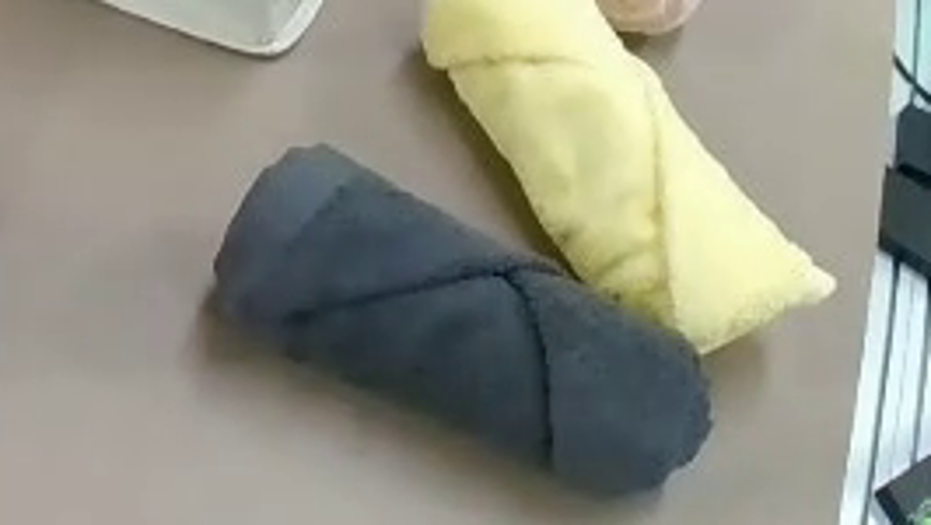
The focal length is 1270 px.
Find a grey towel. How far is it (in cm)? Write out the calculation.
Pixel: (362, 281)
Edges: (237, 213), (695, 454)
Size in pixels = sqrt((695 - 237)^2 + (454 - 213)^2) = 518 px
Physical size: about 20.7 cm
Distance = focal length * physical size / size in pixels = 1270 * 20.7 / 518 = 50.8 cm
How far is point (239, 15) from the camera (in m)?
0.593
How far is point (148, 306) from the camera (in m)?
0.538
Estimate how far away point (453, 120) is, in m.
0.627
